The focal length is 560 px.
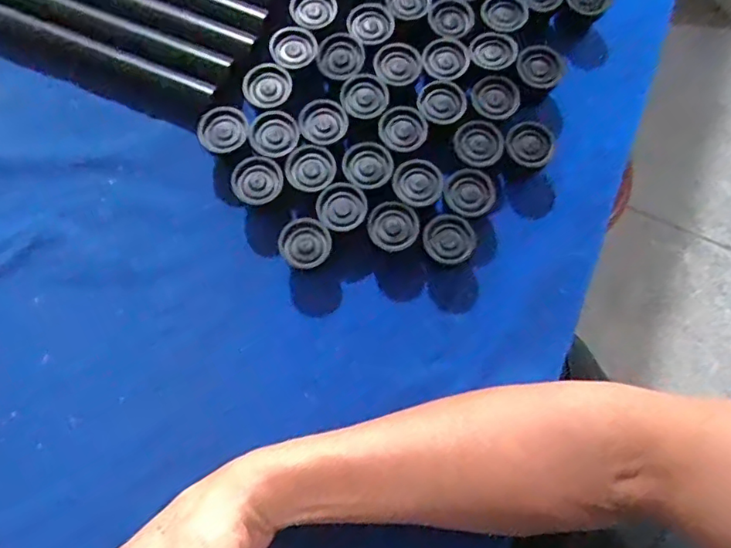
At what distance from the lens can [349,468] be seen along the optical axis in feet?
1.062

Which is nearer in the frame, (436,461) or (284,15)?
(436,461)

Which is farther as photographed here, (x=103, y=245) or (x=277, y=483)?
(x=103, y=245)

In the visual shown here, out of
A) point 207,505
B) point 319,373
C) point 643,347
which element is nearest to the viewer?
point 207,505

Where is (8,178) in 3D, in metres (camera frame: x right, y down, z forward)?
(-0.267, -0.071, 0.420)

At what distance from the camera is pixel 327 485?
0.324m

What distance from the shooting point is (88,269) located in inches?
16.00

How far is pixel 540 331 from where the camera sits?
15.83 inches

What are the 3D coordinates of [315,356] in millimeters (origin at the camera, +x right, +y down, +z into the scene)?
(-35, 58, 393)

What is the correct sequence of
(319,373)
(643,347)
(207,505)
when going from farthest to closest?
(643,347) > (319,373) > (207,505)

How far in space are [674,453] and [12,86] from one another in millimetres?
512

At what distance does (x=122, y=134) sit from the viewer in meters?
0.430

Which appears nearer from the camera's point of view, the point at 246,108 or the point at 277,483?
the point at 277,483

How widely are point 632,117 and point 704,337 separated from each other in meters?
0.896

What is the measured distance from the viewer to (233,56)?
417 mm

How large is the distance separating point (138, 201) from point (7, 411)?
16.9 centimetres

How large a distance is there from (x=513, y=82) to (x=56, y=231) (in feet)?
1.152

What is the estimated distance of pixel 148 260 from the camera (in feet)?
1.345

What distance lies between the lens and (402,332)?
0.401m

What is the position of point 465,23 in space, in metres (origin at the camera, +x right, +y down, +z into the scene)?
(0.074, -0.185, 0.415)

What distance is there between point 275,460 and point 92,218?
23.0cm

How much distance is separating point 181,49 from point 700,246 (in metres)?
1.151

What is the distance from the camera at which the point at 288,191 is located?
0.392 m
